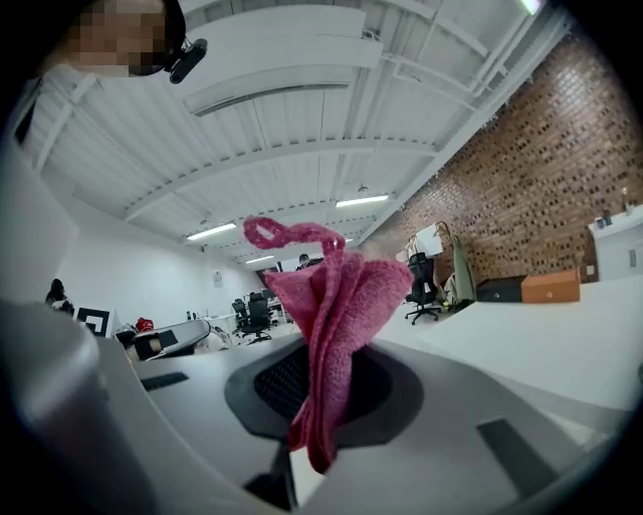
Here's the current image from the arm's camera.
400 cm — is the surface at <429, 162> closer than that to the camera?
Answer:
Yes.
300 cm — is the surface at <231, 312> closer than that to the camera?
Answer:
No.
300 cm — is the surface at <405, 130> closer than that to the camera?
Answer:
Yes.
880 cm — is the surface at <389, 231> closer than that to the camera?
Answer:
Yes.
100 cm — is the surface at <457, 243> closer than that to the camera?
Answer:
No.
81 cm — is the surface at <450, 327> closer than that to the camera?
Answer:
Yes.
